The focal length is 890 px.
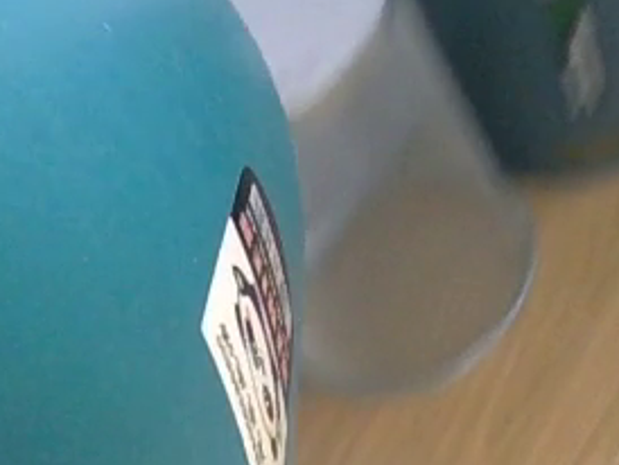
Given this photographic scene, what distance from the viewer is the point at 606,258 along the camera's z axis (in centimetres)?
68.5

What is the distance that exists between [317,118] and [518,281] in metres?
0.264

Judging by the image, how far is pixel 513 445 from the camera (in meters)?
0.614

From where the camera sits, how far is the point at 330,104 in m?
0.521

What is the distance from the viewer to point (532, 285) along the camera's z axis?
0.697 metres

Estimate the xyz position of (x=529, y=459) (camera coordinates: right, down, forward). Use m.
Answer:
(0.150, 0.155, 0.603)

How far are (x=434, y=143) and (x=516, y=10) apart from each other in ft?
0.353

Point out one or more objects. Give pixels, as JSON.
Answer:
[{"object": "printed label", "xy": [249, 344]}]

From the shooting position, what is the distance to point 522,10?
627 mm

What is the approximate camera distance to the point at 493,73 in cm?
67.2

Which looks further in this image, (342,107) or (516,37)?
(516,37)

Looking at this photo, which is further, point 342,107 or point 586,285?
point 586,285

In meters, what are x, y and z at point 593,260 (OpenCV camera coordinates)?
(0.214, 0.023, 0.690)

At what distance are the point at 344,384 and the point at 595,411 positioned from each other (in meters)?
0.195

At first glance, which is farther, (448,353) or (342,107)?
(448,353)

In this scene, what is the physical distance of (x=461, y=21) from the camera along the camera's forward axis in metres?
0.650

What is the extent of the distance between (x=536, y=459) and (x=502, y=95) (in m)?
0.268

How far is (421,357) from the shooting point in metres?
0.696
